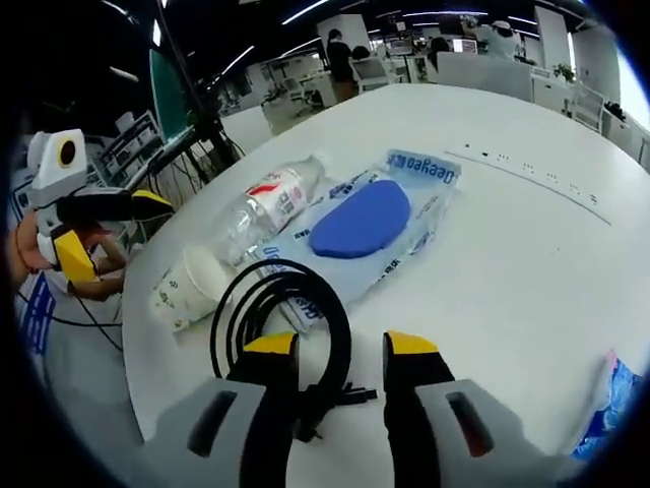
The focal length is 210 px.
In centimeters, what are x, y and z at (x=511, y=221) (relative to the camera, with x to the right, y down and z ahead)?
(17.3, -1.5, 15.9)

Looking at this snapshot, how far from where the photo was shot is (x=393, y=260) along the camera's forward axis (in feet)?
0.518

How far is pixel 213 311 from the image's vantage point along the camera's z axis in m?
0.186

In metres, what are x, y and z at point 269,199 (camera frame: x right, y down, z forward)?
(-0.066, -0.037, 0.206)

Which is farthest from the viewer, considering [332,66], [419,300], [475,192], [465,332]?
[332,66]

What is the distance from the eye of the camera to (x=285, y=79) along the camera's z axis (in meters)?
3.860

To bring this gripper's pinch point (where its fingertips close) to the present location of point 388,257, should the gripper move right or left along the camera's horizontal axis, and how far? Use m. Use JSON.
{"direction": "right", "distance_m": 0.030}

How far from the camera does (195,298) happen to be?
0.493 feet

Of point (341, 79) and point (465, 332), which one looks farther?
point (341, 79)

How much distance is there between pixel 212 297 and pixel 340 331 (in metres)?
0.117

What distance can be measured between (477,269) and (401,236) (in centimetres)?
7.1

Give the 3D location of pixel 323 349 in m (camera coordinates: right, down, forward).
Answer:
(-0.009, 0.080, 0.138)

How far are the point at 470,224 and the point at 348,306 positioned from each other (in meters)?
0.135

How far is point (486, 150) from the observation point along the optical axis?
244 millimetres

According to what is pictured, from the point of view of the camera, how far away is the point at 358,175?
276 millimetres

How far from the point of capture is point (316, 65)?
395.8 centimetres

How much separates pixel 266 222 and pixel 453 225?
7.18 inches

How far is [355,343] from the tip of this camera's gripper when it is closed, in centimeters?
2.1

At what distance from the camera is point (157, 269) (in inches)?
10.95

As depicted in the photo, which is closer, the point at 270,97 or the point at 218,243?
the point at 218,243

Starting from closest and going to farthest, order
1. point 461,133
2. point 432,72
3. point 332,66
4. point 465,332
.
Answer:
point 465,332
point 461,133
point 332,66
point 432,72

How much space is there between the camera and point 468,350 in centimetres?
10.7

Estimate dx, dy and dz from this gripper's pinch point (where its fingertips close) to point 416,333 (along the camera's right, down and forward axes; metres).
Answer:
(0.044, 0.011, 0.000)

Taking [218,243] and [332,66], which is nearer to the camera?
[218,243]

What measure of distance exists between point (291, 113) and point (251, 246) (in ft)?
15.870

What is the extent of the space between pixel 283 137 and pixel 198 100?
28.1 centimetres

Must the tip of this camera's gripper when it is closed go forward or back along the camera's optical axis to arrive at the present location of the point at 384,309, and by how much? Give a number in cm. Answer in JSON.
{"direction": "forward", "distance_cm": 2.0}
